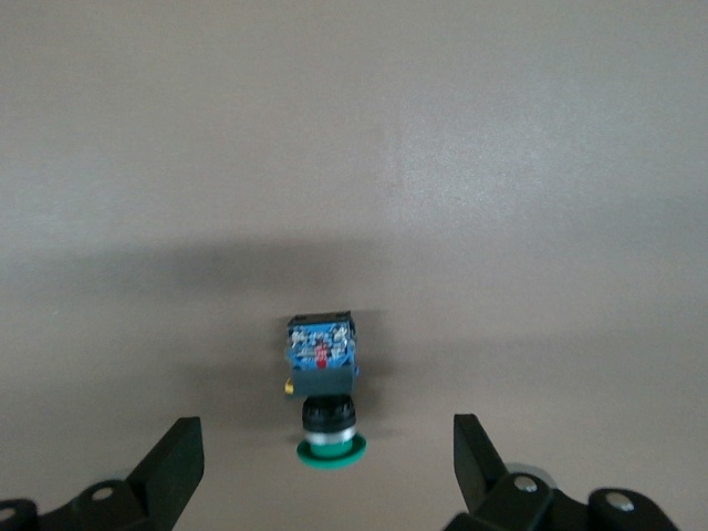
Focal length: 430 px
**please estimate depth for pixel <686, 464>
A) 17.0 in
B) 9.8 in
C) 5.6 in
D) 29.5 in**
B)

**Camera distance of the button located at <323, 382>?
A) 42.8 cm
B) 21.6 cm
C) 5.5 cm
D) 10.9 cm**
B)

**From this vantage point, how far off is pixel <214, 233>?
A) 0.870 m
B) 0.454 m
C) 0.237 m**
C)

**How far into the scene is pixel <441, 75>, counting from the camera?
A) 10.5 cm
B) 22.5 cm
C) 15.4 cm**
B)

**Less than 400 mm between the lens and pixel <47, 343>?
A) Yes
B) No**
A)

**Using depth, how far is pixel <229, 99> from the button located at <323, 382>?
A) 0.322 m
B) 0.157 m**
B)

